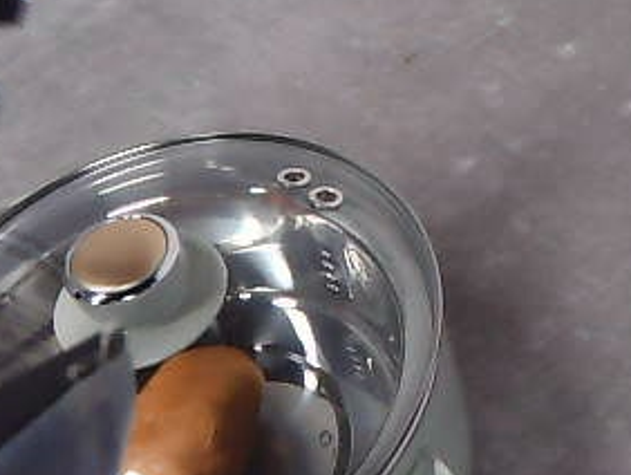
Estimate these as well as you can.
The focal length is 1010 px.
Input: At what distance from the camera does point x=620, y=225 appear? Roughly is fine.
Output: 62 centimetres
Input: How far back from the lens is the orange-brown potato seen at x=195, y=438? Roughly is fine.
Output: 45 centimetres
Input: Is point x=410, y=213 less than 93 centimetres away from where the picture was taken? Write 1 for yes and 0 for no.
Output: 1
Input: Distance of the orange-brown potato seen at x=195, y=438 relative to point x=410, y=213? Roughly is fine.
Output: 13 centimetres
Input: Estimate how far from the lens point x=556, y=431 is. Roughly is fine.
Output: 53 centimetres
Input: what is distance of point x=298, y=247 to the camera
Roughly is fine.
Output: 51 centimetres
